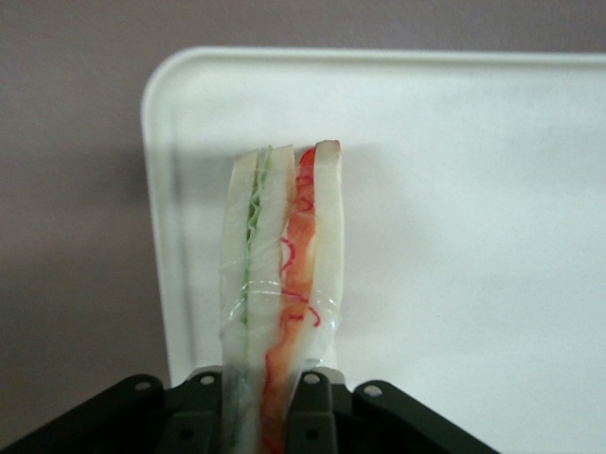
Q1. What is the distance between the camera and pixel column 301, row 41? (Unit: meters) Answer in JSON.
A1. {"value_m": 0.180}

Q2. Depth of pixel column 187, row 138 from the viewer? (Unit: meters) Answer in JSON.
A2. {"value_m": 0.193}

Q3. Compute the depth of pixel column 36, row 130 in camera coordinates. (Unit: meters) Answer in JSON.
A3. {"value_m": 0.195}

